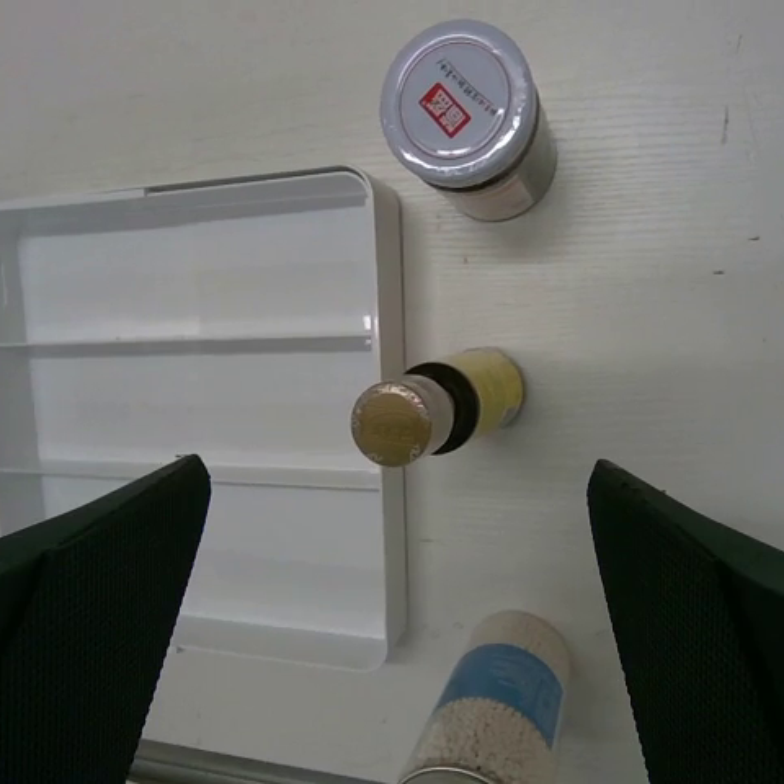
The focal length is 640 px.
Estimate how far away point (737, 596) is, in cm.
7.9
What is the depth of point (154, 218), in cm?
38.6
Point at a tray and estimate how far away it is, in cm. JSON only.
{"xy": [152, 325], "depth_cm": 40.0}
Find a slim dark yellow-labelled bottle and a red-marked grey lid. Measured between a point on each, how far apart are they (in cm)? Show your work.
Slim dark yellow-labelled bottle: at (464, 396), depth ≈ 23.9 cm
Red-marked grey lid: at (458, 102), depth ≈ 24.5 cm
Difference in the image plane ≈ 11.3 cm
Depth difference = 24.5 - 23.9 = 0.6 cm
Total distance = √(difference in the image plane² + depth difference²) = √(11.3² + 0.6²) = 11.3 cm
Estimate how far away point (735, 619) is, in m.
0.08
